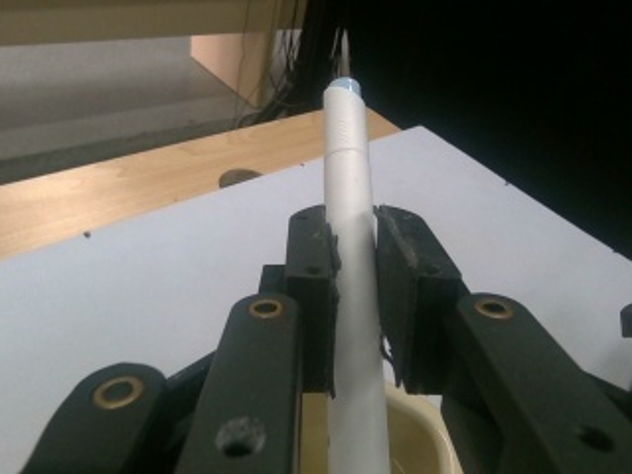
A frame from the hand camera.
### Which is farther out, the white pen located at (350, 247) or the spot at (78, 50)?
Looks like the spot at (78, 50).

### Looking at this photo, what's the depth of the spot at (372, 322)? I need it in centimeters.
Estimated at 10 centimeters.

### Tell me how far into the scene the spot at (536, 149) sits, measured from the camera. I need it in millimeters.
Roughly 971 millimeters.

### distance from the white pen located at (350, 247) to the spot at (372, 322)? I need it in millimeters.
I get 23 millimeters.

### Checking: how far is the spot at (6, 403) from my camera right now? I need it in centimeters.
Estimated at 21 centimeters.

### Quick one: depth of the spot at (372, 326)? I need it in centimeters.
10 centimeters from the camera.

